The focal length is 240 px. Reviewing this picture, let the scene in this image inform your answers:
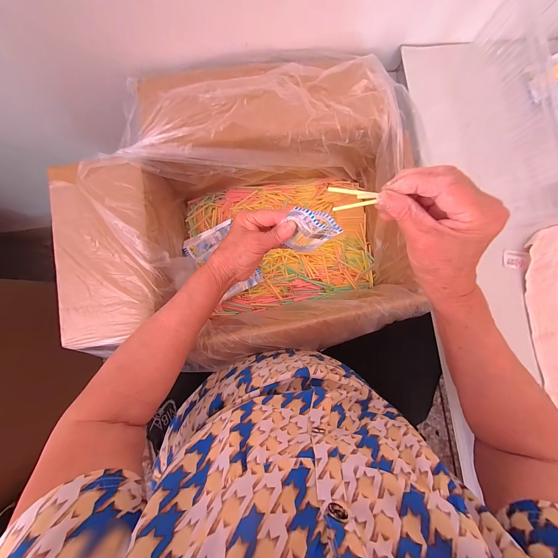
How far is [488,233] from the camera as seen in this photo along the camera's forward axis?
18.6 centimetres

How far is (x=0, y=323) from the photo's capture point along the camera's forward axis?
0.46 m

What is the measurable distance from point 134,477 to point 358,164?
0.53 metres

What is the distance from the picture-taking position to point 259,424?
9.19 inches

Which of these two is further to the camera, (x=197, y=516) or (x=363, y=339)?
(x=363, y=339)

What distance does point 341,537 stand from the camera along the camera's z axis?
15.7 cm

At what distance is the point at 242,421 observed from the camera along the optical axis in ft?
0.79

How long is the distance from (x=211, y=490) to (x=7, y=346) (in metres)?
0.58

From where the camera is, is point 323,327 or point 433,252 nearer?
point 433,252

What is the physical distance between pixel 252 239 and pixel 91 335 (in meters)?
0.24

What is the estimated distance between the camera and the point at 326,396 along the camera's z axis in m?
0.28

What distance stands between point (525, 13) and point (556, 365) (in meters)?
0.52

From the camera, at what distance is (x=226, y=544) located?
15.3 cm

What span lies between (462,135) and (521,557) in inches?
21.18

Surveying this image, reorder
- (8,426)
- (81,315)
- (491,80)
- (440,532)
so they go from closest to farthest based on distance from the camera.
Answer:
(440,532) → (81,315) → (491,80) → (8,426)

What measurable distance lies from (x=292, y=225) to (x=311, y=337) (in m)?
0.17

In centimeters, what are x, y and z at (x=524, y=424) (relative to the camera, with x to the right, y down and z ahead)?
(22.9, 13.6, 22.3)

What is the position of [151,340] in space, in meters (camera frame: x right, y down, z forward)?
(-0.141, 0.068, 0.264)

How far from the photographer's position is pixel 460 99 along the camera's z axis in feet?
1.34

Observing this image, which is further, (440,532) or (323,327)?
(323,327)

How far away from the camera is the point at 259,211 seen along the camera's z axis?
299 millimetres

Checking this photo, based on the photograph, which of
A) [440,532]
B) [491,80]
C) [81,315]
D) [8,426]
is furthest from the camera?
[8,426]

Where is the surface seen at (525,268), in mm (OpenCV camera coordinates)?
(399, -18, 386)
